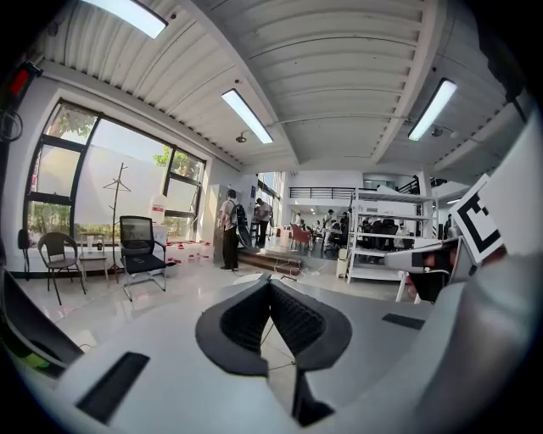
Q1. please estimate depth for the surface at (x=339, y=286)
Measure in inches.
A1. Depth: 79.6 in.

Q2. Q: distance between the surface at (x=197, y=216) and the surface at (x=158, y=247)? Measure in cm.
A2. Around 141.6 cm.

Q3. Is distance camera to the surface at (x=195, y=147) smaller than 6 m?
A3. yes

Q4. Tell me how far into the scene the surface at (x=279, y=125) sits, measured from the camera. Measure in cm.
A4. The depth is 178.7 cm.

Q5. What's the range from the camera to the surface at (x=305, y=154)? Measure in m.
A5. Around 2.940 m.

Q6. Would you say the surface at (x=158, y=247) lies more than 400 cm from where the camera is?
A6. no

